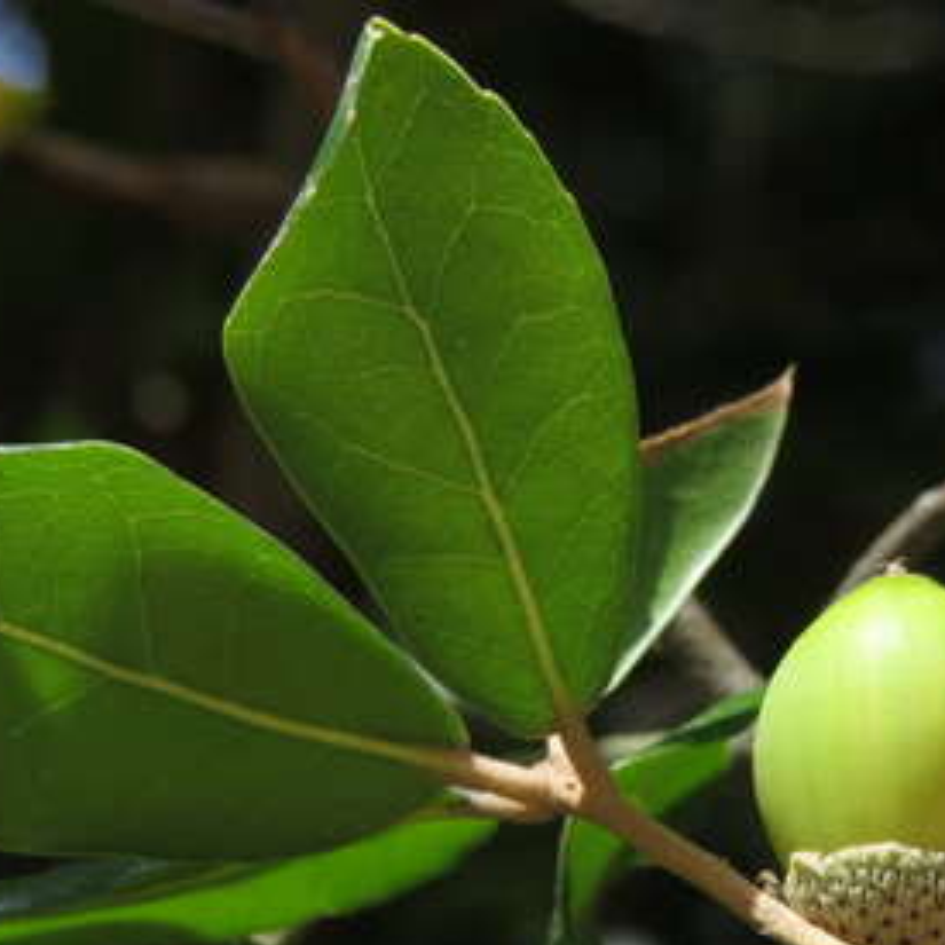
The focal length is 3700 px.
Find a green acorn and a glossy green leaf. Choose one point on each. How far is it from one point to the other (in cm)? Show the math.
Green acorn: at (898, 774), depth ≈ 20.2 cm
Glossy green leaf: at (455, 386), depth ≈ 20.2 cm
Difference across the image ≈ 3.2 cm
Depth difference = 20.2 - 20.2 = 0.0 cm
Total distance = √(difference across the image² + depth difference²) = √(3.2² + 0.0²) = 3.2 cm
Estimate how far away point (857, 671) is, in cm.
20.4
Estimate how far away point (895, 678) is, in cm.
20.2
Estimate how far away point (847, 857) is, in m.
0.203
